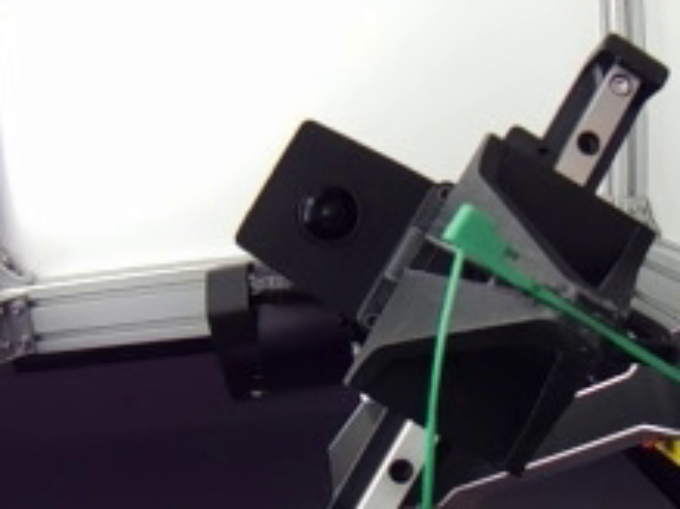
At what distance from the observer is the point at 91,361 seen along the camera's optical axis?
2.959 m

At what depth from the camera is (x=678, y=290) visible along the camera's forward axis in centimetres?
64.4

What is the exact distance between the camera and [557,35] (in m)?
0.767

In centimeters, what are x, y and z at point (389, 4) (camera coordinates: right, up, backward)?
(4.9, 27.8, -74.9)

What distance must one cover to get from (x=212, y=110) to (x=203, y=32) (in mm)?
87

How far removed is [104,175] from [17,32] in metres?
0.201

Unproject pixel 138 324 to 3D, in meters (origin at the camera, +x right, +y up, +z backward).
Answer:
(-0.227, -0.074, -0.767)

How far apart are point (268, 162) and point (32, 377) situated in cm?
263.6

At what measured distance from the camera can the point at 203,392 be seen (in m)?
3.034

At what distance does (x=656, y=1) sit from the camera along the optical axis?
692 mm

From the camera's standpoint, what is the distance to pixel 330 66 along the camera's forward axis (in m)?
0.758

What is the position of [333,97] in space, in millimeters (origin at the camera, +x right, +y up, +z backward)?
(-9, 173, -765)

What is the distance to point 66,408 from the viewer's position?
3.009 meters

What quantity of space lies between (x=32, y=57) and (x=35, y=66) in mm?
12

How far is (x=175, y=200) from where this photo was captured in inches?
30.41

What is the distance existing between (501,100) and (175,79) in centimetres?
36.4

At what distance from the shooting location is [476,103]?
777mm
